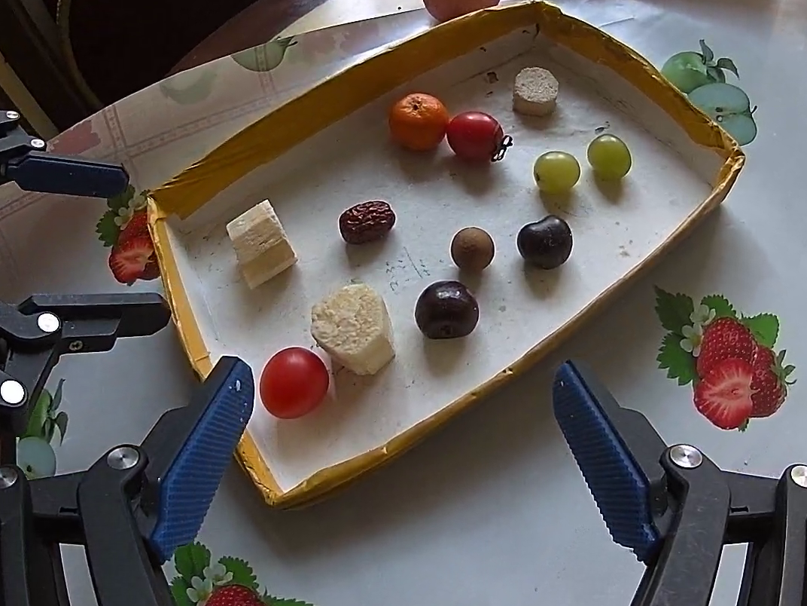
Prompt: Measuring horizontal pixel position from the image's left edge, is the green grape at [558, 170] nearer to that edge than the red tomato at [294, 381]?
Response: no

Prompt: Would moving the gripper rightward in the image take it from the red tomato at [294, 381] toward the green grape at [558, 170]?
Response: yes

